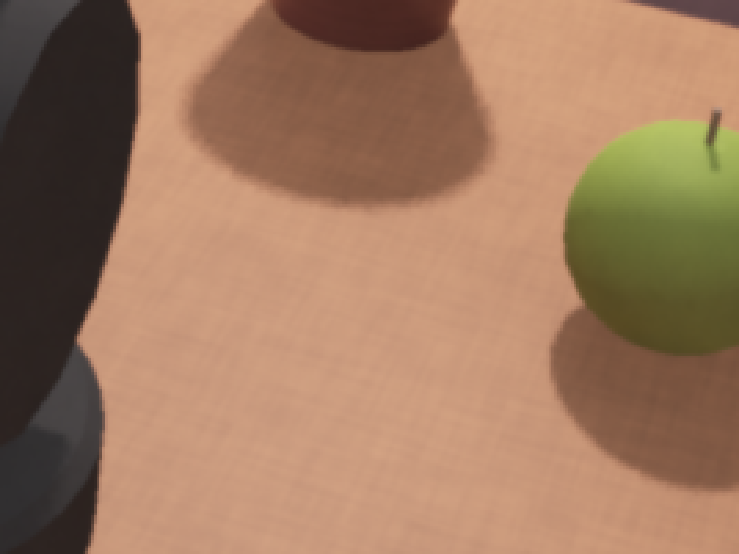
Query: What's the as-the-crow-flies distance from point (48, 111) to point (186, 227)? Answer in cm. A rough figure will do.
Result: 20
Query: What's the as-the-crow-flies distance from point (282, 403) to point (158, 128)? Answer in cm. A rough figure will do.
Result: 13
Query: What's the as-the-crow-flies distance from point (92, 213) to point (398, 73)? Answer in cm. A rough figure will do.
Result: 26
Query: Which is the more faraway one, point (48, 111) or point (158, 128)?
Result: point (158, 128)
Query: In terms of distance from the camera, does point (92, 213) exceed point (186, 227)? Return a boolean.
Result: False
Query: Between point (398, 73) and point (282, 403), what's closest to the camera?
Result: point (282, 403)
Query: Let me know the depth of point (86, 260). Answer in cm. A rough figure will do.
Result: 48
